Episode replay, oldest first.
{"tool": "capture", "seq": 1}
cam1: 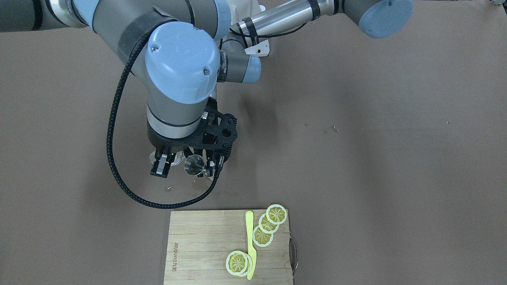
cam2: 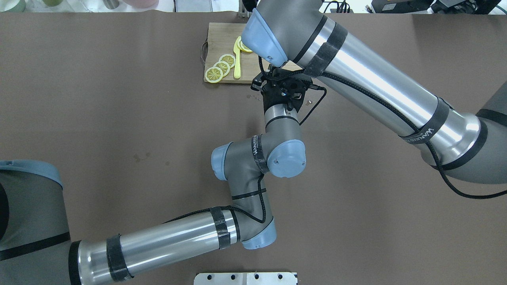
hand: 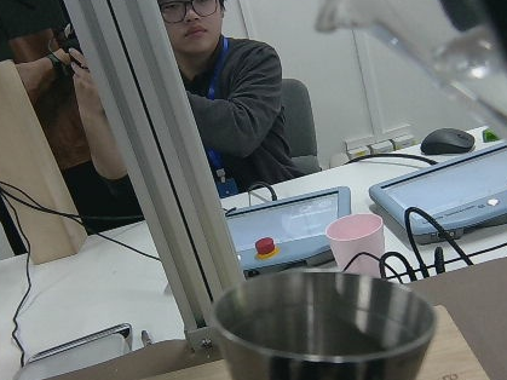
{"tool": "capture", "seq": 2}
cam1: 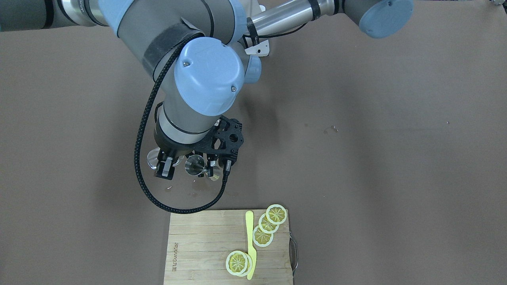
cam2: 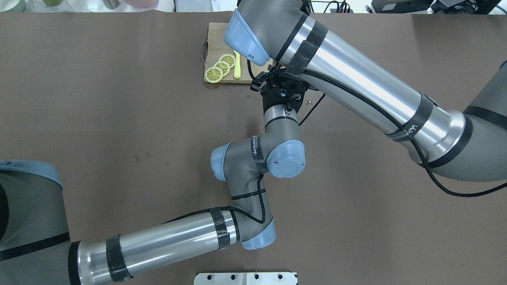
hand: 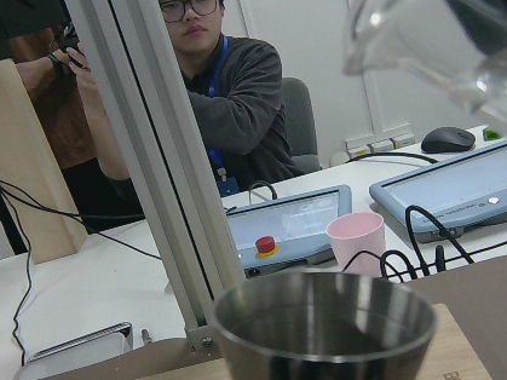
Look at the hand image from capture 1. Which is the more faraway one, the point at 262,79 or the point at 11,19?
The point at 262,79, I'd say.

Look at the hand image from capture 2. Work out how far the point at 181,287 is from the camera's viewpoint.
49.5 centimetres.

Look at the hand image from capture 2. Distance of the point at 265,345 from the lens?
Depth: 11.7 centimetres.

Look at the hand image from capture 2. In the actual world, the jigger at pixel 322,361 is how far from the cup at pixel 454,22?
Looks like 7.9 centimetres.

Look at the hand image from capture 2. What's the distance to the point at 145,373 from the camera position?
50.3 centimetres or so.

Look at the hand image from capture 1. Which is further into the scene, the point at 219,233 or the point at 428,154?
The more distant is the point at 428,154.

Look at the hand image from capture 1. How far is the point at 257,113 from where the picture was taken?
It's 120.1 centimetres away.

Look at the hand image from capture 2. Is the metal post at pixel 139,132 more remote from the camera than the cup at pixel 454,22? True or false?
true

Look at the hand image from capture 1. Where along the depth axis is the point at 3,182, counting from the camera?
The point at 3,182 sits about 110.6 centimetres away.

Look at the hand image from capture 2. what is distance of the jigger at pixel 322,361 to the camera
The depth is 9.1 centimetres.

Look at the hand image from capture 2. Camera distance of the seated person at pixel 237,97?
Around 119.8 centimetres.

